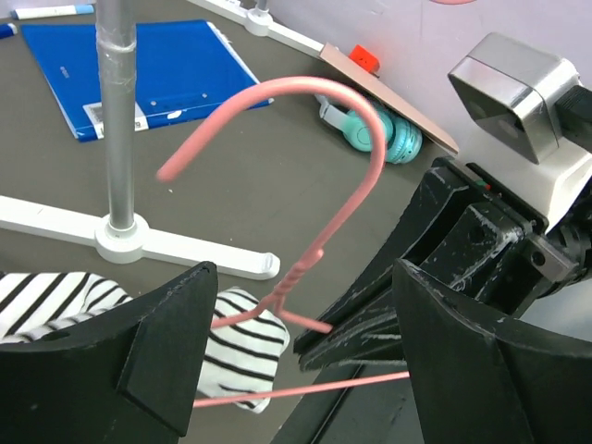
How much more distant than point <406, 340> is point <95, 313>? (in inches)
7.7

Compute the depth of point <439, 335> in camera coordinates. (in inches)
3.8

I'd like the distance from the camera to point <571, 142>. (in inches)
5.5

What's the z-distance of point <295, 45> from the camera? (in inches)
30.8

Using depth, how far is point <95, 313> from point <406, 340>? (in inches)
11.7

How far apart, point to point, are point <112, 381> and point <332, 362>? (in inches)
5.5

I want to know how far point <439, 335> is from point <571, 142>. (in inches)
4.0

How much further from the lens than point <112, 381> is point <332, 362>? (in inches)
4.8

